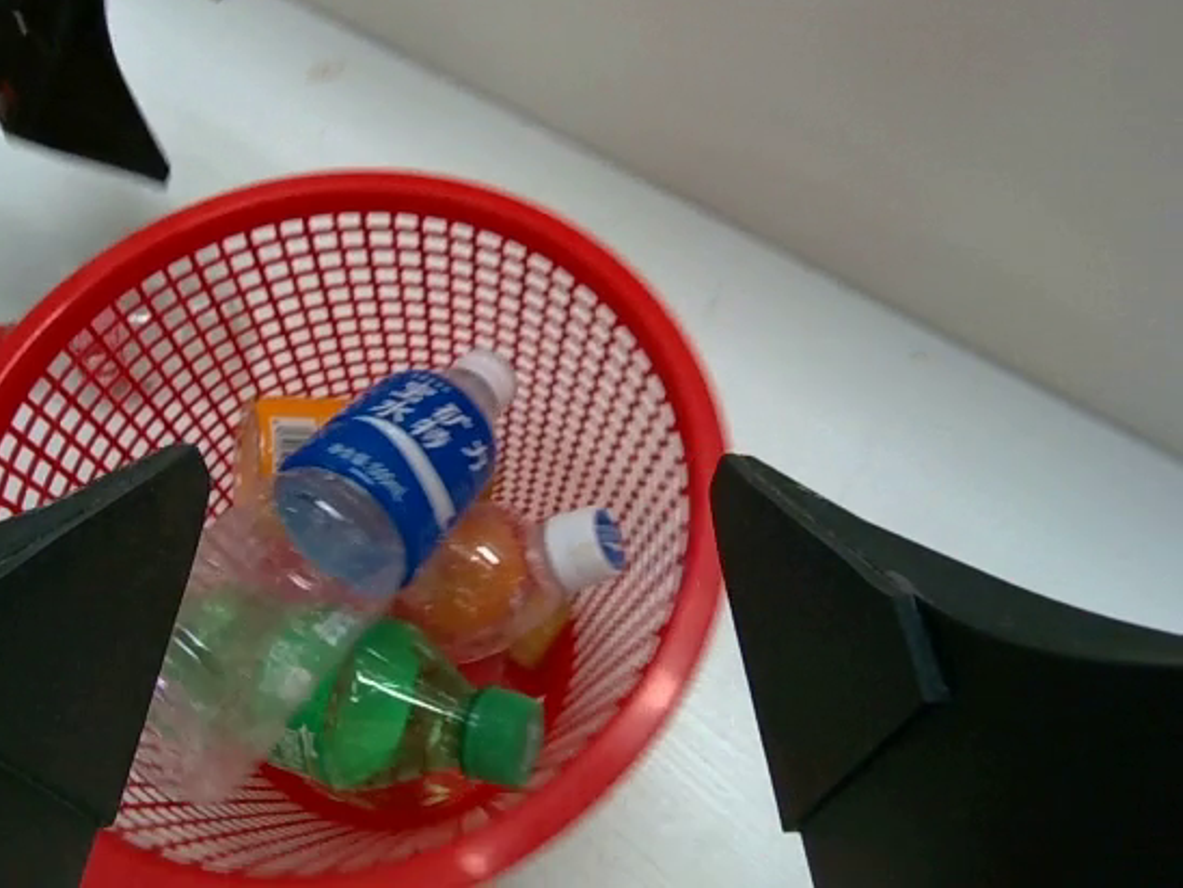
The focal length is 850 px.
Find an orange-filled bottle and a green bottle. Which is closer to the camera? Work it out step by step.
Orange-filled bottle: pixel (499, 575), depth ≈ 34.1 cm
Green bottle: pixel (393, 716), depth ≈ 29.3 cm
Compare the depths: 29.3 < 34.1
Closer to the camera: green bottle
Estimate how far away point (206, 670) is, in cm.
29.7
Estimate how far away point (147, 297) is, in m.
0.330
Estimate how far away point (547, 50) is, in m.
0.613
